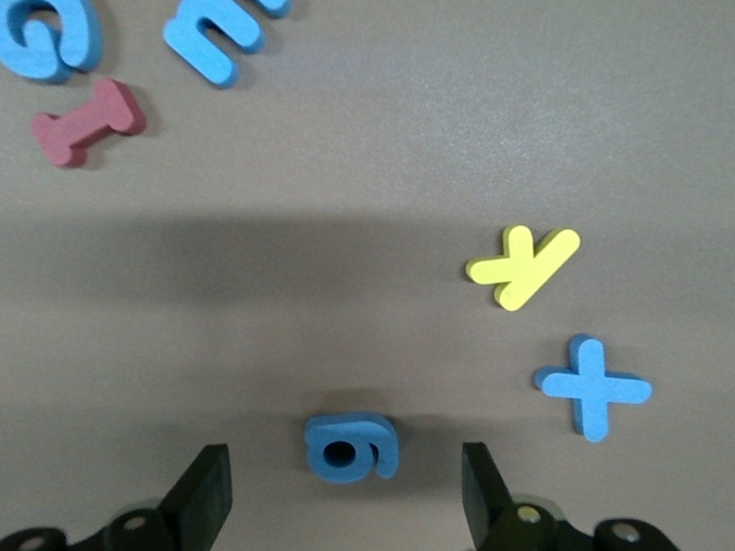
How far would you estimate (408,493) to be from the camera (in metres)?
0.18

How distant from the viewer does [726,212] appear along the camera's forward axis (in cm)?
15.7

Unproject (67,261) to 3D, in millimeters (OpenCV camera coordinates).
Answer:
(-103, -5, 165)

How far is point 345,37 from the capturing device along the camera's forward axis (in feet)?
0.50

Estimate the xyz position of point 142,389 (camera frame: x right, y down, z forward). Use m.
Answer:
(-0.081, 0.041, 0.172)

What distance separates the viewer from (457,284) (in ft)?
0.54

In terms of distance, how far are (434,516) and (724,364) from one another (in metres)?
0.12

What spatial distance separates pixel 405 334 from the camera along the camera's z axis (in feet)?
0.55

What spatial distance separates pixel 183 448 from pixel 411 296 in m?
0.10

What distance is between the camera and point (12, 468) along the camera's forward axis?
179 mm

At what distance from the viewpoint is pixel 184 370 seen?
6.72 inches

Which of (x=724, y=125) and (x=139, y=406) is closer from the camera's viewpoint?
(x=724, y=125)

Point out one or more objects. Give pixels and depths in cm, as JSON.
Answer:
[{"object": "small blue letter", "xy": [349, 446], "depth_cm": 17.5}, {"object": "blue plus", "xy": [594, 386], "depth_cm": 16.0}]

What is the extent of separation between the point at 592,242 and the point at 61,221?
7.07 inches

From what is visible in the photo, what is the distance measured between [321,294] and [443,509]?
94mm

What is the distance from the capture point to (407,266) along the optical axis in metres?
0.16

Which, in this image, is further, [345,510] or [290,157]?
[345,510]
